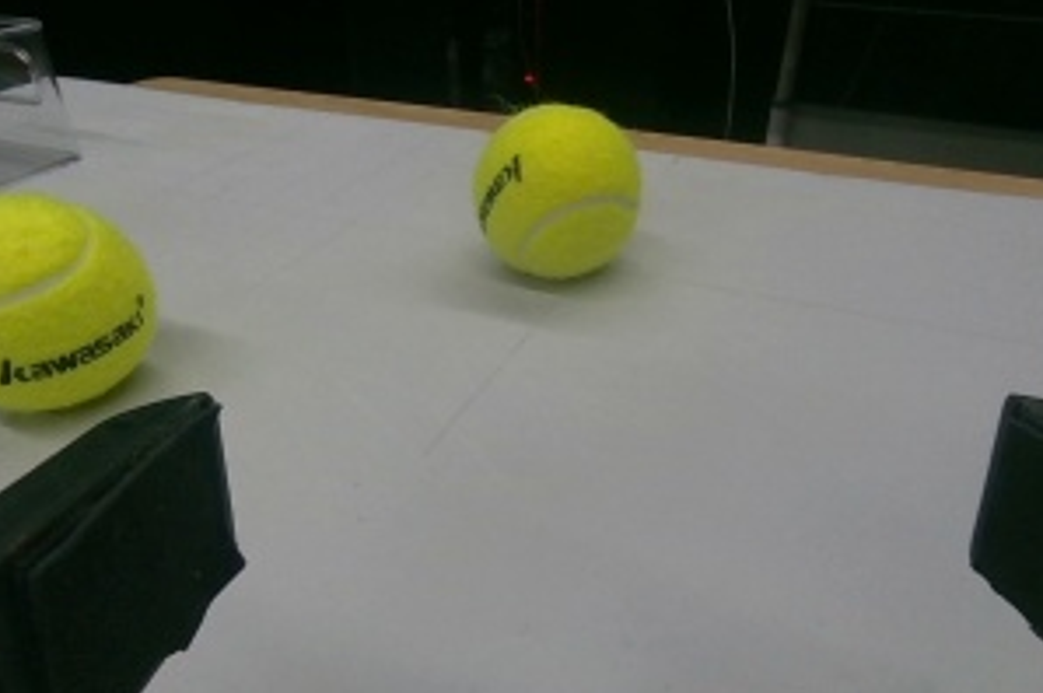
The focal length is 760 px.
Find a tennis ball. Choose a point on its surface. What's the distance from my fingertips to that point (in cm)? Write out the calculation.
Where the fingertips would meet: pixel (597, 457), depth ≈ 11.2 cm
Tennis ball: pixel (26, 299), depth ≈ 20.7 cm
Ahead = object depth - fingertip depth = 20.7 - 11.2 = 9.5 cm
Right of the fingertips ≈ -14.9 cm
Down from the fingertips ≈ -3.6 cm
Straight-line distance = √(ahead² + right² + down²) = √(9.5² + (-14.9)² + (-3.6)²) = 18.0 cm
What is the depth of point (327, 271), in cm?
31.7
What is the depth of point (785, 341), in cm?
27.1
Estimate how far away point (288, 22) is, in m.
1.309
